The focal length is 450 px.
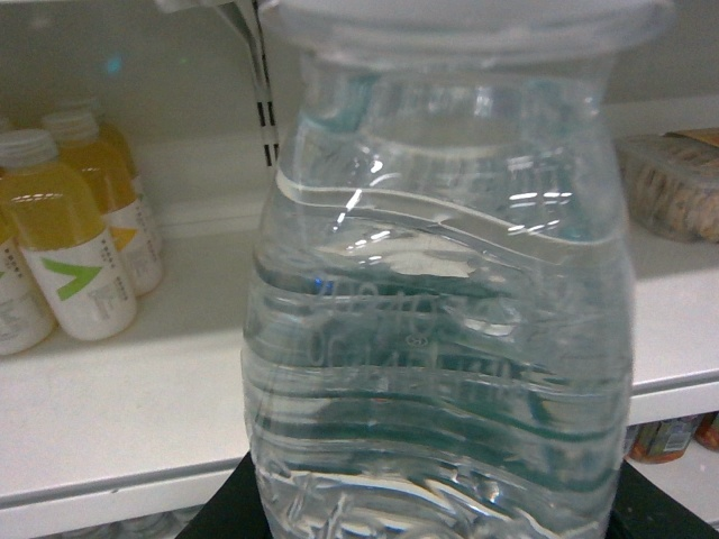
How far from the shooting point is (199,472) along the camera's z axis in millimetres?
306

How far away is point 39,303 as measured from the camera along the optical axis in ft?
1.327

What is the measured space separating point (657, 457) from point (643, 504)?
0.676 meters

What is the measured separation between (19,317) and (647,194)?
0.681m

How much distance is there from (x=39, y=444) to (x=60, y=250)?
150 mm

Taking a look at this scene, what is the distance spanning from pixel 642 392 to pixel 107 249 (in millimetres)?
461

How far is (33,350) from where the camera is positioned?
16.07 inches

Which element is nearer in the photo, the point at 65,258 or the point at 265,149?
the point at 65,258

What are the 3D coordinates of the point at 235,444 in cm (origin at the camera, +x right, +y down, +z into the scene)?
(-9.4, 11.7, 31.6)

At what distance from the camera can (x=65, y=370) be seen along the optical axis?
38.8 centimetres

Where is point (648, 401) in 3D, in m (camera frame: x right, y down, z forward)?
(0.221, 0.096, 0.348)

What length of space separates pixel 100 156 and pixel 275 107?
192 millimetres

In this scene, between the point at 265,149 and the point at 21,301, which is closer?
the point at 21,301

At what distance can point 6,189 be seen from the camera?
13.40 inches

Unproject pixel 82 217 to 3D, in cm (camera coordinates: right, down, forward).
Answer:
(-23.7, -5.2, 36.8)

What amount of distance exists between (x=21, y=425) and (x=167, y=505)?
138mm

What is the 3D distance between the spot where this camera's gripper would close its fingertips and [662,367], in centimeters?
35.0

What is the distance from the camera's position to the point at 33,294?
1.302 ft

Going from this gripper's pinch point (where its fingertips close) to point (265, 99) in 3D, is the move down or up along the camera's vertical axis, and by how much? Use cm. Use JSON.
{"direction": "up", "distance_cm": 22.7}

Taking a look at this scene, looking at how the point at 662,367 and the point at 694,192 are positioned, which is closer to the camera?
the point at 662,367

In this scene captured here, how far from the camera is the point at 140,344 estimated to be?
0.412 meters

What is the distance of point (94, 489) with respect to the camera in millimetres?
299

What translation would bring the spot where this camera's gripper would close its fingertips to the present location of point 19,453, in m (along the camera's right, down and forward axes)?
(-0.258, 0.101, 0.215)

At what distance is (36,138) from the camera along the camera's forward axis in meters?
0.341

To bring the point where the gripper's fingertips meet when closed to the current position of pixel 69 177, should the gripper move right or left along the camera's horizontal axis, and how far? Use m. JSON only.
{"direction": "left", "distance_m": 0.252}
